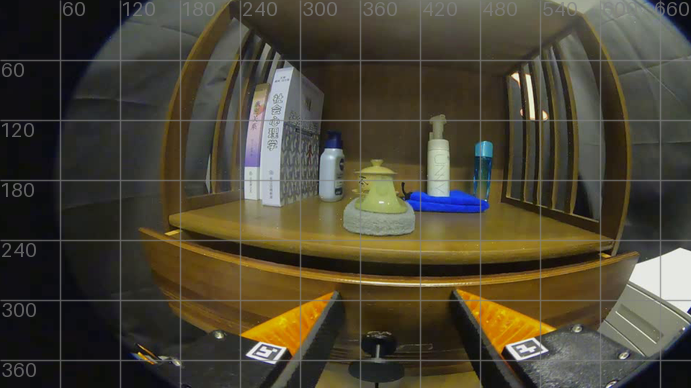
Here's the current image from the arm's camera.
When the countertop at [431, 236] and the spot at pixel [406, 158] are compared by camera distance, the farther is the spot at pixel [406, 158].
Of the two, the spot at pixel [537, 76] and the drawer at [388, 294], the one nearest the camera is the drawer at [388, 294].
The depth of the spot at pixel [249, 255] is 20.7 centimetres.
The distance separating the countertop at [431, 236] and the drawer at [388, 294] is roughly 9.7 centimetres.
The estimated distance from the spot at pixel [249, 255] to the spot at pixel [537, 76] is 55.3 centimetres.
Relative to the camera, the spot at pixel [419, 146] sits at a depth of 49.2 centimetres.
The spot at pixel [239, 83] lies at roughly 33.9 centimetres from the camera.
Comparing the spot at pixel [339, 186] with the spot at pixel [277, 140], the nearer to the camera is the spot at pixel [277, 140].
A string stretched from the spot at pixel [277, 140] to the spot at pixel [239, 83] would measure 15.4 centimetres.
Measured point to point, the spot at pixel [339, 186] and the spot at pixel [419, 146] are 21.4 centimetres apart.
